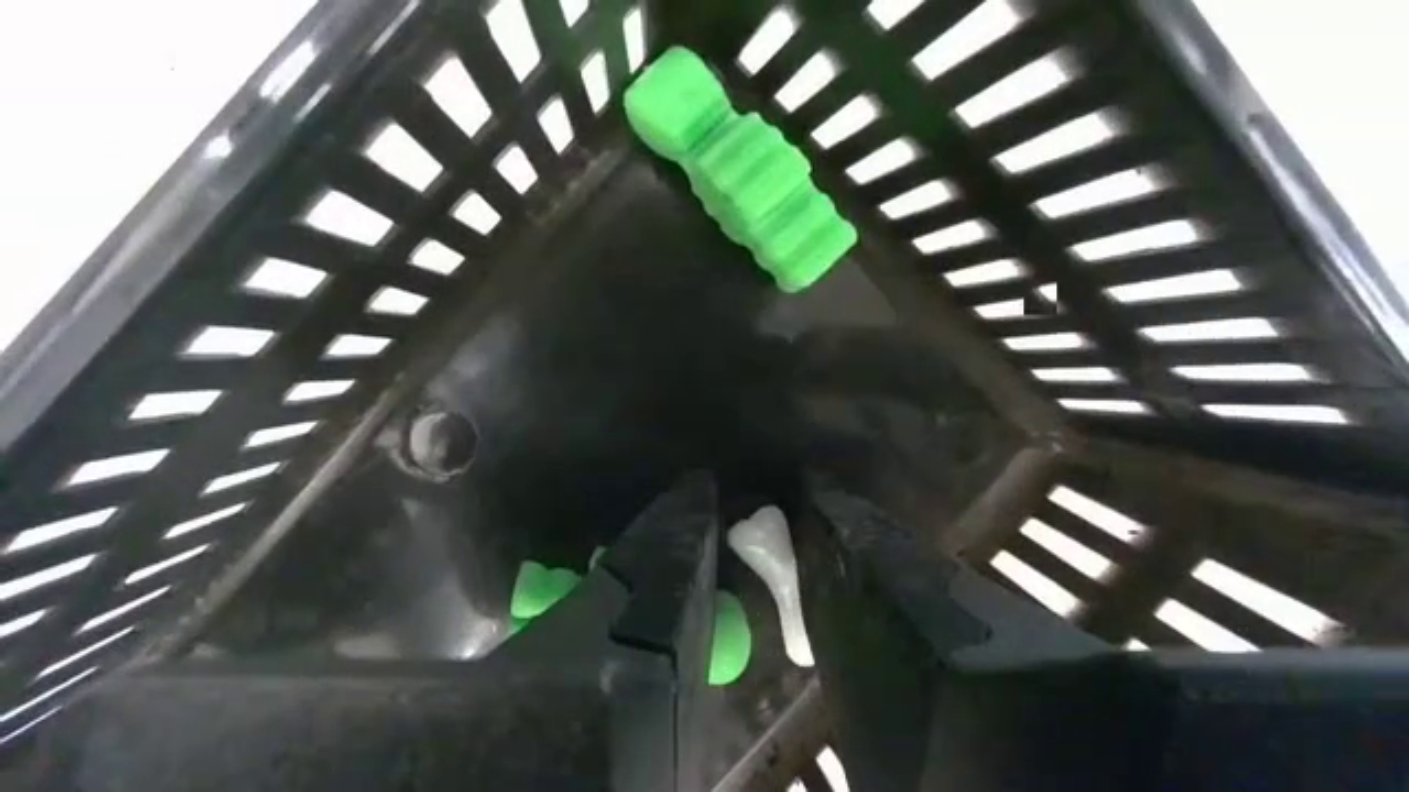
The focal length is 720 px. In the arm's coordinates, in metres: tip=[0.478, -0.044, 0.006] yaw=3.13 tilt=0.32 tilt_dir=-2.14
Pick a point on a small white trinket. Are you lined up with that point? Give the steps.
Small white trinket: pixel (765, 570)
Going straight down, the gripper lands at: (769, 512)
Offset right in the picture ≈ -0.002 m
Offset up in the picture ≈ -0.008 m
Picture right, in the arm's axes = (cos(yaw), sin(yaw)) = (cos(3.13), sin(3.13)) = (-1.000, 0.012)
Picture up, in the arm's axes = (-sin(yaw), cos(yaw)) = (-0.012, -1.000)
Move = offset right × picture right + offset up × picture up = -0.002 × (-1.000, 0.012) + (-0.008) × (-0.012, -1.000) = (0.002, 0.008) m
New position = tip + move = (0.478, -0.044) + (0.002, 0.008) = (0.480, -0.036) m
Length of the move = √(0.002² + 0.008²) = 0.008 m
Lined up (within 0.02 m)? 0.008 < 0.02, so yes
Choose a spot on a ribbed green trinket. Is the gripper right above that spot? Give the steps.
Ribbed green trinket: pixel (738, 163)
Going straight down, the gripper lands at: (769, 512)
Offset right in the picture ≈ -0.009 m
Offset up in the picture ≈ 0.048 m
Picture right, in the arm's axes = (cos(yaw), sin(yaw)) = (cos(3.13), sin(3.13)) = (-1.000, 0.012)
Picture up, in the arm's axes = (-sin(yaw), cos(yaw)) = (-0.012, -1.000)
Move = offset right × picture right + offset up × picture up = -0.009 × (-1.000, 0.012) + 0.048 × (-0.012, -1.000) = (0.008, -0.048) m
New position = tip + move = (0.478, -0.044) + (0.008, -0.048) = (0.486, -0.092) m
Length of the move = √(0.008² + (-0.048)²) = 0.049 m
Lined up (within 0.02 m)? 0.049 ≥ 0.02, so no
